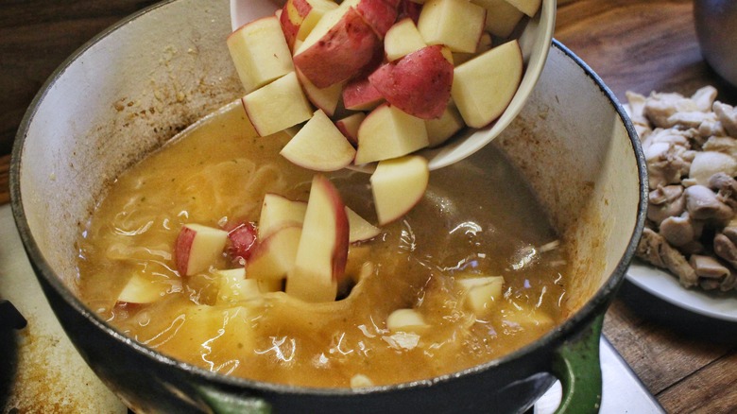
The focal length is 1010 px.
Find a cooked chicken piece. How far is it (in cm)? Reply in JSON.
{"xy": [665, 257], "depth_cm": 54.7}
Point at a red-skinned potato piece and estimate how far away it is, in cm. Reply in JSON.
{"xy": [417, 82], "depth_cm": 44.9}
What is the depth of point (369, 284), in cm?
46.8
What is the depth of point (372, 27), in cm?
46.5
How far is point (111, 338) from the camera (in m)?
0.366
